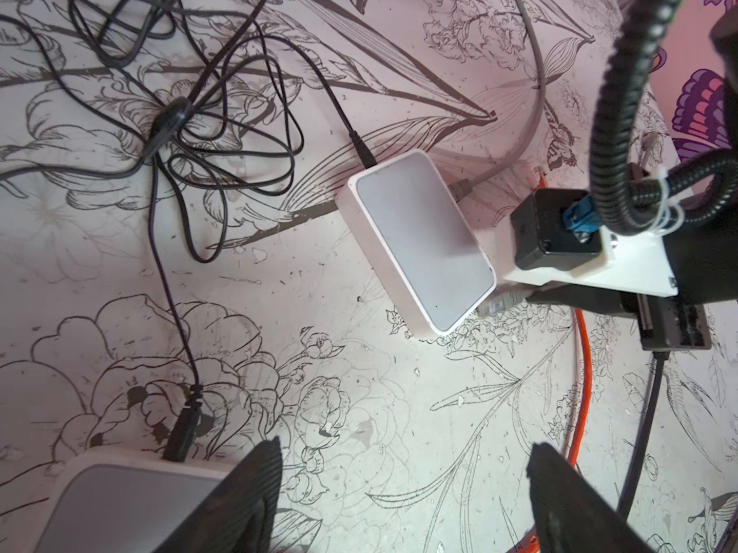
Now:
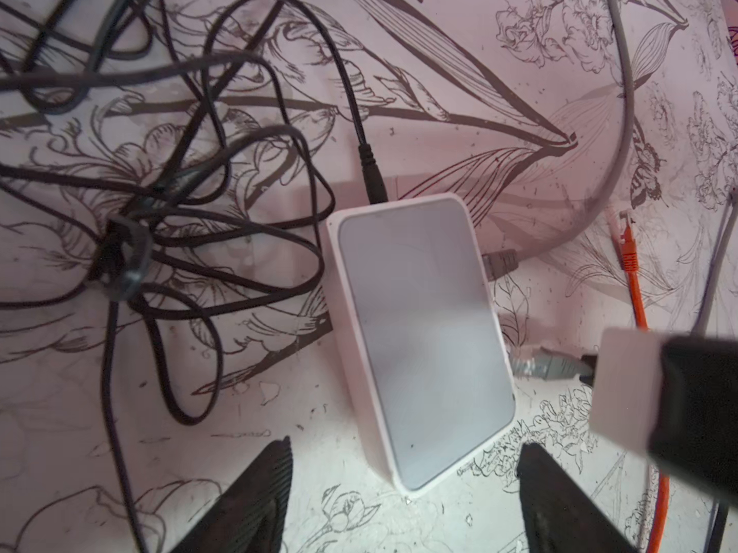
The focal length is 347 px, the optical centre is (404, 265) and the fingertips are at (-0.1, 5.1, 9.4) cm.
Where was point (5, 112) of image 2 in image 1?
[86, 65]
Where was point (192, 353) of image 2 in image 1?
[205, 222]
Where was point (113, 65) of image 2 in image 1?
[150, 42]
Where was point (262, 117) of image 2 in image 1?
[249, 80]
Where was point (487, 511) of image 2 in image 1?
[432, 368]
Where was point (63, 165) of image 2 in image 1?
[120, 99]
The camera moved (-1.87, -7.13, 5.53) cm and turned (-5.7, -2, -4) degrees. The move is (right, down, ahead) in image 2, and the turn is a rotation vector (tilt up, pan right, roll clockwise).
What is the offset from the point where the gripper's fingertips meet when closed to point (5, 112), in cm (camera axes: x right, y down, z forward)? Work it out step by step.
Same point in image 1: (86, 65)
Lens distortion: small, but non-square pixels can throw off triangulation
Estimated depth ≈ 10.2 cm
Right of the camera ≈ -11.8 cm
Down from the camera ≈ -4.2 cm
From the fingertips = (right, down, depth) - fingertips = (-11.8, -4.2, 10.2) - (-0.1, 5.1, 9.4) = (-11.7, -9.3, 0.8) cm
Between the fingers? no
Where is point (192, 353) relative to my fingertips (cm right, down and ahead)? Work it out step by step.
Same point in image 1: (205, 222)
Lens distortion: small
Without the rotation = (205, 222) rotated by (5.7, 2, 4) degrees = (222, 174)
Disparity in y = 174 - 353 = -179 px
Pixels from centre = 174 - 265 = -91 px
Depth = (focal length * move down - pixels from centre * move ahead) / disparity = (347 * (-7.13) - (-91) * 5.53) / (-179) = (-2474.11 - (-503.23)) / (-179) = -1970.88 / (-179) = 11.0 cm
Right of the camera ≈ -6.7 cm
Down from the camera ≈ 2.6 cm
From the fingertips = (right, down, depth) - fingertips = (-6.7, 2.6, 11.0) - (-0.1, 5.1, 9.4) = (-6.6, -2.5, 1.6) cm
Between the fingers? no
